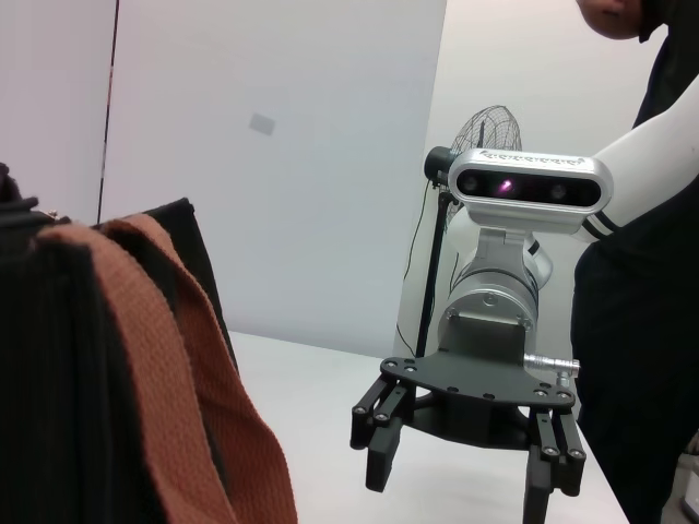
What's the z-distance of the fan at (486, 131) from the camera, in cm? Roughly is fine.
About 268 cm.
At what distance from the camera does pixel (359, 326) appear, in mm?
That's 856 mm.
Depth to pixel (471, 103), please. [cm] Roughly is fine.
Approximately 270 cm.
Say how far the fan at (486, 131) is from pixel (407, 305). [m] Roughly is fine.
It comes to 0.88 m.
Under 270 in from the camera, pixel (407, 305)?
Yes
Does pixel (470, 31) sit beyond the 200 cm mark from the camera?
Yes
